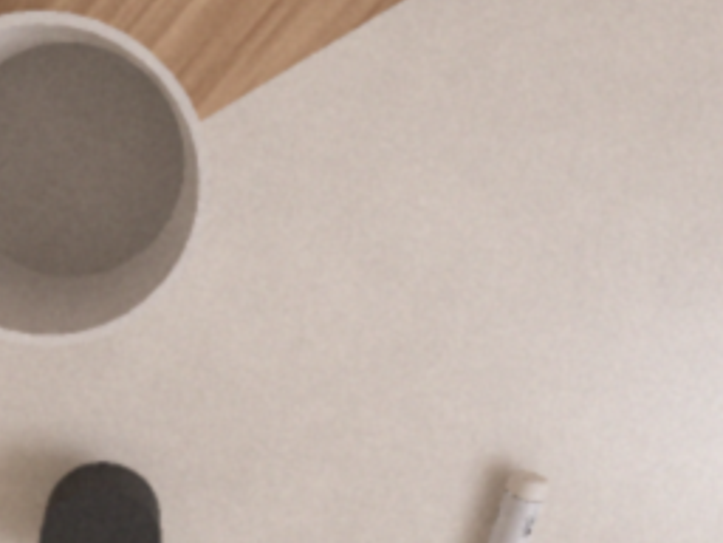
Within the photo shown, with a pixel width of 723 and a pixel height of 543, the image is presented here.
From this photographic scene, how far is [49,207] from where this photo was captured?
0.363 m

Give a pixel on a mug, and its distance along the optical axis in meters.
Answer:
[35,176], 0.361 meters

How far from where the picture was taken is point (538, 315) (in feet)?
1.351

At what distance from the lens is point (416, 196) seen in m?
0.395

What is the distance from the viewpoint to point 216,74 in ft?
1.223

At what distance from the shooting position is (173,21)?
14.44 inches

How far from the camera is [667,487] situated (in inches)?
17.12

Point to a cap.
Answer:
[97, 524]

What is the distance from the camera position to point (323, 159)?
38.5cm

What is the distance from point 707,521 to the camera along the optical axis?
1.446 ft
